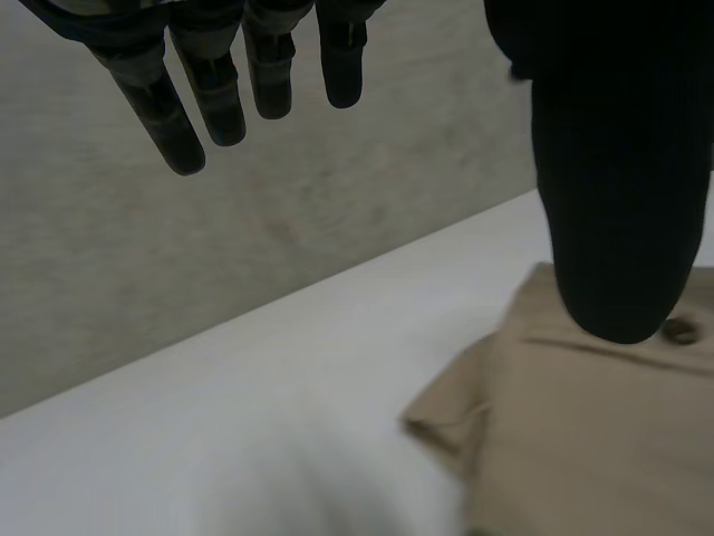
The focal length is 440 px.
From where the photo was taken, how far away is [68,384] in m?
0.604

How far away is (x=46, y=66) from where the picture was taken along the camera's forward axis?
545 mm

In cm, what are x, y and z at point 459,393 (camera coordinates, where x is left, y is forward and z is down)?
(-9.4, 40.8, 11.4)

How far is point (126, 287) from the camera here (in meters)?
0.620

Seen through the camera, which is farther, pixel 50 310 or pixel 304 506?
pixel 50 310

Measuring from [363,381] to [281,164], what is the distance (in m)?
0.383

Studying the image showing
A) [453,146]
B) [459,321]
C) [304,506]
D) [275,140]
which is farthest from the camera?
[453,146]

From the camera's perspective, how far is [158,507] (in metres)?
0.375

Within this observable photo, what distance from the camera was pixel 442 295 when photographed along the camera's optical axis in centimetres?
58.8

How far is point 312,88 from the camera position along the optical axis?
2.276 ft

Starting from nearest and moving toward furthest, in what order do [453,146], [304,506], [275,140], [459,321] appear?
[304,506]
[459,321]
[275,140]
[453,146]

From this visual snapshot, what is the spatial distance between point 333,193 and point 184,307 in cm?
29.6

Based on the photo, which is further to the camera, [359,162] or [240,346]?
[359,162]

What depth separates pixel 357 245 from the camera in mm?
766

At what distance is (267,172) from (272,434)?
0.409 metres

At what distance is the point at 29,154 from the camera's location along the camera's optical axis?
0.551m

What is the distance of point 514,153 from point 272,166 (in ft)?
1.645

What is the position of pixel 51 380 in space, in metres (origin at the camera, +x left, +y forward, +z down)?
(0.420, 0.596, 0.149)

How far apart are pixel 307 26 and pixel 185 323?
1.621 ft

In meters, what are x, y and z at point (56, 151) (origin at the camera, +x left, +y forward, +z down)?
(0.391, 0.562, -0.156)

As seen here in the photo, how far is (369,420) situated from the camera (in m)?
0.411

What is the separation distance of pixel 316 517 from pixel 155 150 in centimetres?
51.9

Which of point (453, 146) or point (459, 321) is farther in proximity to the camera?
point (453, 146)
